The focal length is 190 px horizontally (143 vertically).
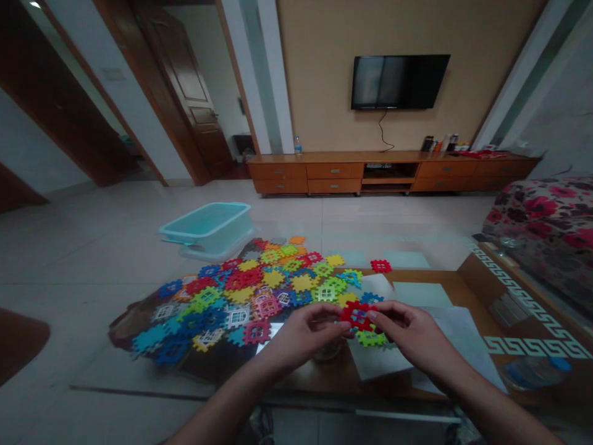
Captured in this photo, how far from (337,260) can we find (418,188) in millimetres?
1666

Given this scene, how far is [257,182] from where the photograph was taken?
202.2 centimetres

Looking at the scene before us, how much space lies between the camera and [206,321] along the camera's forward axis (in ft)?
1.464

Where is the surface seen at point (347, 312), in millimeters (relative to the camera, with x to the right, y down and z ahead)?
(82, 188, 296)

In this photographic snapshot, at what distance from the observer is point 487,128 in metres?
1.557

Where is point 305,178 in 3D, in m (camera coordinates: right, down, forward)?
(0.090, -0.551, 1.828)

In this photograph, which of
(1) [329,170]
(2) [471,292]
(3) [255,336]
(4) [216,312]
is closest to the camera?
(3) [255,336]

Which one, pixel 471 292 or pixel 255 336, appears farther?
pixel 471 292

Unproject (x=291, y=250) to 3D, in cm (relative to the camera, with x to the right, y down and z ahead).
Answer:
(-1.4, 11.7, 63.2)

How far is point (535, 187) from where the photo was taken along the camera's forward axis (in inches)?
29.59

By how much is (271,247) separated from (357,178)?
1367 millimetres

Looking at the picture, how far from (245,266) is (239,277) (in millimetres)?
50

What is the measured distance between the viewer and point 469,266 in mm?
763

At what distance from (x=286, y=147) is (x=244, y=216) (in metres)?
1.596

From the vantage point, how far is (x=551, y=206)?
69.8 centimetres

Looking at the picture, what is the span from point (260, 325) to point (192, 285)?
9.43 inches

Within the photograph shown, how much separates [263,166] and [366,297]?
177.2 cm

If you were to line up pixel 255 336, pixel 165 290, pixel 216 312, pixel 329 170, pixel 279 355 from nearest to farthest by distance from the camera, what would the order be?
pixel 279 355 → pixel 255 336 → pixel 216 312 → pixel 165 290 → pixel 329 170

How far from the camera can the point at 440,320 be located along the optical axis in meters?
0.647

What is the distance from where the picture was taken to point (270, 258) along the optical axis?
0.604 meters

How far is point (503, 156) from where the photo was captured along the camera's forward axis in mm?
1498

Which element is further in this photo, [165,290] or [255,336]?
[165,290]

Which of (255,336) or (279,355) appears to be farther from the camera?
(255,336)
